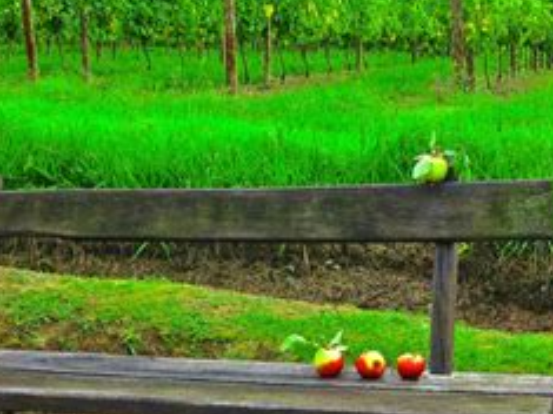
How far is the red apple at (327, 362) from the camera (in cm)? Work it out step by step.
Edge pixels: (330, 345), (330, 378)
Actual span: about 8.9 cm
Span in pixels = 378 - 345 = 33 px
Focal length: about 970 px
Distance from the camera = focal length * actual span / span in pixels = 970 * 8.9 / 33 = 261.6 cm
